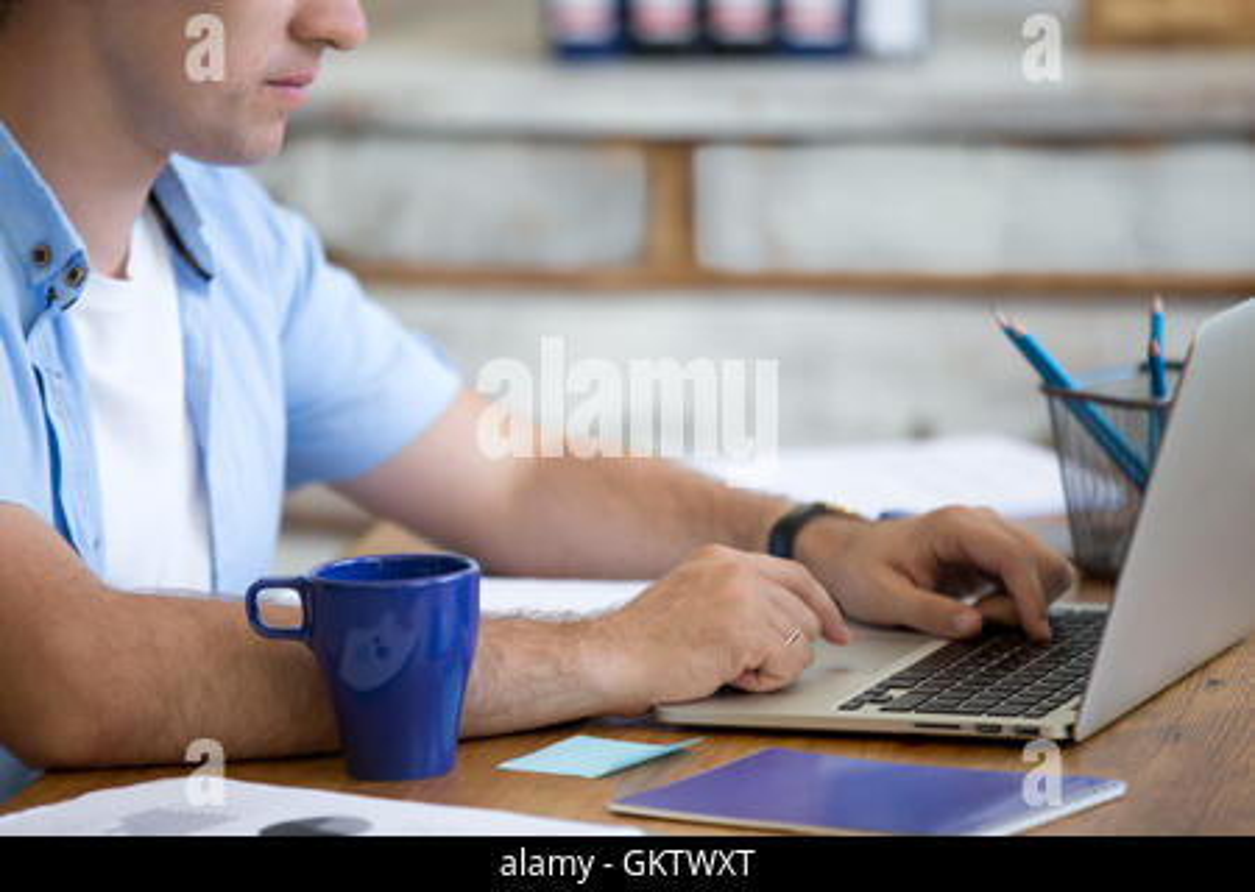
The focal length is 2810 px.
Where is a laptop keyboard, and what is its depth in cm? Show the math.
Position in the image: (994, 673)
Edge pixels: (840, 709), (1097, 650)
Size in pixels = √((1097 - 840)² + (709 - 650)²) = 264 px
Physical size ≈ 12.8 cm
Distance from the camera = focal length · physical size / size in pixels = 2810 · 12.8 / 264 = 136.2 cm
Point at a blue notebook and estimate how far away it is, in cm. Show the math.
Position in the image: (863, 798)
Edge pixels: (612, 804), (1114, 798)
Size in pixels = √((1114 - 612)² + (804 - 798)²) = 502 px
Physical size ≈ 21.3 cm
Distance from the camera = focal length · physical size / size in pixels = 2810 · 21.3 / 502 = 119.2 cm
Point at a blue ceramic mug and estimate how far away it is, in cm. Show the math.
Position in the image: (389, 653)
Edge pixels: (361, 558), (425, 776)
Size in pixels = √((425 - 361)² + (776 - 558)²) = 227 px
Physical size ≈ 9.9 cm
Distance from the camera = focal length · physical size / size in pixels = 2810 · 9.9 / 227 = 122.6 cm
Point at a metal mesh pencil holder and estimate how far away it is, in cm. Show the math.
Position in the image: (1108, 458)
Edge pixels: (1091, 575), (1119, 366)
Size in pixels = √((1119 - 1091)² + (575 - 366)²) = 211 px
Physical size ≈ 11.9 cm
Distance from the camera = focal length · physical size / size in pixels = 2810 · 11.9 / 211 = 158.5 cm
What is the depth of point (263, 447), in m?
1.730
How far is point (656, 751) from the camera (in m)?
1.277
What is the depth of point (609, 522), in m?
1.749
